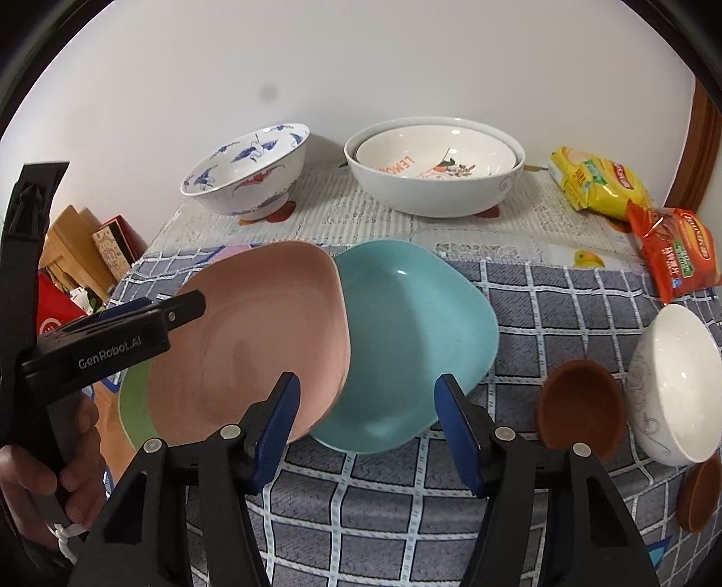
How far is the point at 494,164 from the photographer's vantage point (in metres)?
0.271

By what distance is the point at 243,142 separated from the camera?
1.113 feet

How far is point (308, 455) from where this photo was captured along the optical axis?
15.3 centimetres

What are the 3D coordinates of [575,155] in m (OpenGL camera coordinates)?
(0.274, 0.200, -0.246)

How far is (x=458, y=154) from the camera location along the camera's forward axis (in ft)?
1.023

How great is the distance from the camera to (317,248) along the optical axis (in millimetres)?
175

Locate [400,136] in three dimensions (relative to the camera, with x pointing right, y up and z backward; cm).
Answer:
(4.4, 22.4, -31.4)

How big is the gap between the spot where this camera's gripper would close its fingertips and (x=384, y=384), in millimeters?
55

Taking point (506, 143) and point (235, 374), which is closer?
point (235, 374)

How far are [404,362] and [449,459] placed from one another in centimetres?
7.3

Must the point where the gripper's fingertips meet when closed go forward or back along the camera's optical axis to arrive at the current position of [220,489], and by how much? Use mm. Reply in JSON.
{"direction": "back", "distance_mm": 80}

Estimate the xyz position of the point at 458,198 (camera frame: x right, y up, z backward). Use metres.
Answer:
(0.079, 0.094, -0.218)

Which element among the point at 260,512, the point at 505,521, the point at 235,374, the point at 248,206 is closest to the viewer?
the point at 505,521

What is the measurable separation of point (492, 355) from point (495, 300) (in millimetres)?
68

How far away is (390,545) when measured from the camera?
0.117 metres

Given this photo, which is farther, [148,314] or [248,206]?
[248,206]

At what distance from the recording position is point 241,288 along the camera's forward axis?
0.199 metres

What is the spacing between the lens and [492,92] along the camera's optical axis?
0.264 metres

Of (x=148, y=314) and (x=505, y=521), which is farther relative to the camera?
(x=148, y=314)

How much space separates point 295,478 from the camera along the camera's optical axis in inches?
5.50

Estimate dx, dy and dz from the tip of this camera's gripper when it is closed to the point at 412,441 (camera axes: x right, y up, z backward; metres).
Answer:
(0.027, -0.046, -0.027)

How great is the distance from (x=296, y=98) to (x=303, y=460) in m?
0.429

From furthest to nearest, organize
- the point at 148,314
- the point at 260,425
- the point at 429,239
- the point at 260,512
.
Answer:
1. the point at 429,239
2. the point at 260,512
3. the point at 148,314
4. the point at 260,425

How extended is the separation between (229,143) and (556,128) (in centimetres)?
49.3

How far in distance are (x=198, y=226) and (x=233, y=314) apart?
9.76 inches

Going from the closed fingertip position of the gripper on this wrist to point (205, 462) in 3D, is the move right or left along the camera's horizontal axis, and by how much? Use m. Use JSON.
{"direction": "left", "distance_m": 0.044}

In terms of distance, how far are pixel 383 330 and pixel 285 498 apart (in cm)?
13.6
